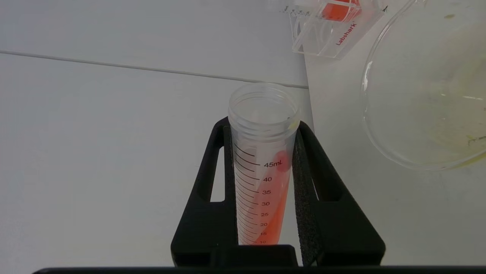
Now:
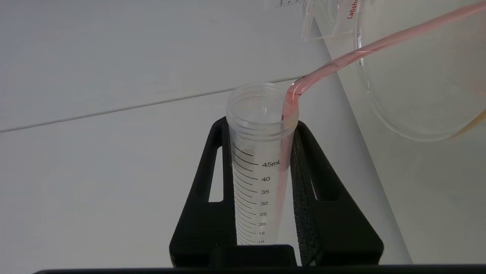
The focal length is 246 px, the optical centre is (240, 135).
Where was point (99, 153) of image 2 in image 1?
[36, 103]
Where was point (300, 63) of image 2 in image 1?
[277, 71]
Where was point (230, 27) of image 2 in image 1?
[219, 14]
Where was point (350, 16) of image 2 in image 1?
[338, 42]
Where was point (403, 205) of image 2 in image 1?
hidden
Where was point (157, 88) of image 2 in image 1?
[125, 51]
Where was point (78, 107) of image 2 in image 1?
[19, 42]
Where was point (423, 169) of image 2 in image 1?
[363, 194]
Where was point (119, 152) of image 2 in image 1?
[62, 108]
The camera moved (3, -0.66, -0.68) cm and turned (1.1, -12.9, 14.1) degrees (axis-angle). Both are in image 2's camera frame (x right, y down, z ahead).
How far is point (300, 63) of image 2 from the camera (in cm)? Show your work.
Match in image 1: (277, 71)
Lens distortion: small
With the camera's turn undone = (277, 71) rotated by (-1.1, 12.9, -14.1) degrees = (318, 58)
Shift in x = 318 − 300 = 18 px
Pixels from centre = 318 − 240 = 78 px
Depth = (focal length × move right − pixels from centre × move ahead) / shift = (246 × 3 − 78 × (-0.68)) / 18 = (738 − (-53.04)) / 18 = 791.04 / 18 = 43.9 cm
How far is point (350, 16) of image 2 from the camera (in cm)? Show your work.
Match in image 1: (338, 42)
Lens distortion: small
With the camera's turn undone = (338, 42) rotated by (-1.1, 12.9, -14.1) degrees = (378, 7)
Shift in x = 378 − 350 = 28 px
Pixels from centre = 378 − 240 = 138 px
Depth = (focal length × move right − pixels from centre × move ahead) / shift = (246 × 3 − 138 × (-0.68)) / 28 = (738 − (-93.84)) / 28 = 831.84 / 28 = 29.7 cm
